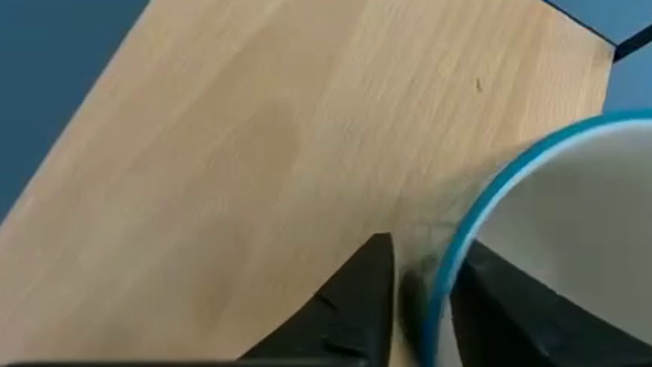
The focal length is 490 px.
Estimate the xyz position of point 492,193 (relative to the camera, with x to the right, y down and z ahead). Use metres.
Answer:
(0.031, 0.002, 0.087)

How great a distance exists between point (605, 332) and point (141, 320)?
5.59 inches

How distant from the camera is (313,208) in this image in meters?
0.18

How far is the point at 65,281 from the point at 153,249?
0.03 metres

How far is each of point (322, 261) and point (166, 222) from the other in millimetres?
55

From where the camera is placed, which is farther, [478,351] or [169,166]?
[169,166]

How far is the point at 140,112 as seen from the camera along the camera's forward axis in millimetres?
179

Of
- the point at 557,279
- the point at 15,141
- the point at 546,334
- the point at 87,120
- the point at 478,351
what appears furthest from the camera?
the point at 15,141

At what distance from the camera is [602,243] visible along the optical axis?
13.2cm

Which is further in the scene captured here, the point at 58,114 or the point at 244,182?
the point at 58,114

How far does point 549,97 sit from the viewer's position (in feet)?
0.72

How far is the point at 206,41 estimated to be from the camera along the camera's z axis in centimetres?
19.0

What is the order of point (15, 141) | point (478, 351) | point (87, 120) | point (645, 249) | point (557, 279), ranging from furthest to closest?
point (15, 141), point (87, 120), point (557, 279), point (645, 249), point (478, 351)

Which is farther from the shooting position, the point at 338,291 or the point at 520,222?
the point at 520,222

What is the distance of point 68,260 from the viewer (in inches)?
6.43

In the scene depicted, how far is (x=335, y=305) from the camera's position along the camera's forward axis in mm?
71

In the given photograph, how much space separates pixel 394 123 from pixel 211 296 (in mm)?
96

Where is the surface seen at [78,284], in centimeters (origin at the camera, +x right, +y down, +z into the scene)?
(-7.6, 3.1, 16.2)

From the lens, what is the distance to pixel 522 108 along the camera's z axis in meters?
0.21

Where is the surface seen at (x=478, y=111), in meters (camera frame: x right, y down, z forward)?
(0.068, -0.032, 0.210)

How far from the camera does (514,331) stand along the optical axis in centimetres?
6.5

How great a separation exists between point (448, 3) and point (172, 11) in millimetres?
119

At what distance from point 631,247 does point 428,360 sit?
0.268 ft
